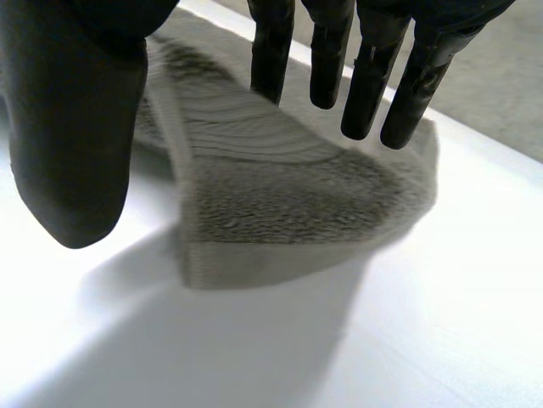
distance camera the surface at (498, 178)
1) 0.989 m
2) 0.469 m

2)

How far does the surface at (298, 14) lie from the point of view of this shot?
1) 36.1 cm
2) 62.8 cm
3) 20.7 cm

2)

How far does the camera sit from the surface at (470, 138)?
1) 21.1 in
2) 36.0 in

1)

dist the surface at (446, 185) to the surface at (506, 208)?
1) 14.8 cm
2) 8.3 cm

2)

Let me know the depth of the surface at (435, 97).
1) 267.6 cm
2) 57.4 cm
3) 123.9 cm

2)

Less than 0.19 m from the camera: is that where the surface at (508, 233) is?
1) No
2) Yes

1)

